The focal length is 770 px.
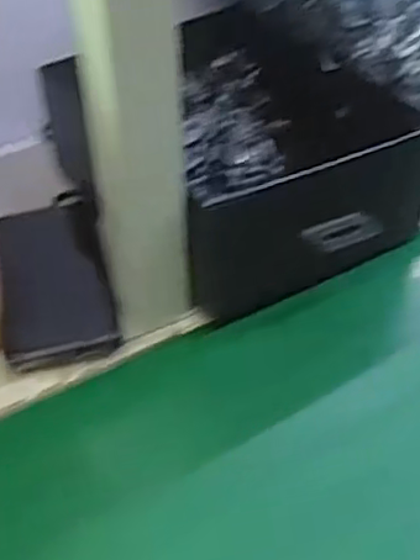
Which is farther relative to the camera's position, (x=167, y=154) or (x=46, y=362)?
(x=46, y=362)

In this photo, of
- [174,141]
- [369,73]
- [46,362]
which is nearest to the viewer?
[174,141]

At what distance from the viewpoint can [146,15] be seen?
386 millimetres

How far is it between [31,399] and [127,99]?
0.20 m

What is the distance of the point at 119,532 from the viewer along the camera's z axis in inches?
20.31

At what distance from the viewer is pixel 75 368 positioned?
0.49 meters

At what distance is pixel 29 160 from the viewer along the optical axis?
682 millimetres

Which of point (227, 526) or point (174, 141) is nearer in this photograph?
point (174, 141)

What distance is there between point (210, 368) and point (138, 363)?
5.0 cm

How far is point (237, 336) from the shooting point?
54.3cm

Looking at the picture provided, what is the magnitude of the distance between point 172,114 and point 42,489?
0.26m

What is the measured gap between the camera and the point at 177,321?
1.701 feet

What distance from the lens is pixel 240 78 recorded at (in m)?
0.69

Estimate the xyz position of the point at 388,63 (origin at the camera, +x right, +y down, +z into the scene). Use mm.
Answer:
(133, -159, 614)

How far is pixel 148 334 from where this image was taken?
0.51 m

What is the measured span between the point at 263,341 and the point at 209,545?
0.15 metres

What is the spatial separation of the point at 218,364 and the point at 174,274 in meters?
0.08

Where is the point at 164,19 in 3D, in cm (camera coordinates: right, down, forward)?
(-2.2, -12.3, 39.1)

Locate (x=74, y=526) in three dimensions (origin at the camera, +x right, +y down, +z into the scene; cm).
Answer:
(-9.4, 17.0, 51.2)

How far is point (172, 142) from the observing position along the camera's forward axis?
43.9 cm

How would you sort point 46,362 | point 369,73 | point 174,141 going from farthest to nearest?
point 369,73 → point 46,362 → point 174,141

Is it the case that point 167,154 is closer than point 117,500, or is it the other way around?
point 167,154

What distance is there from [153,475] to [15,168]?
1.001 feet
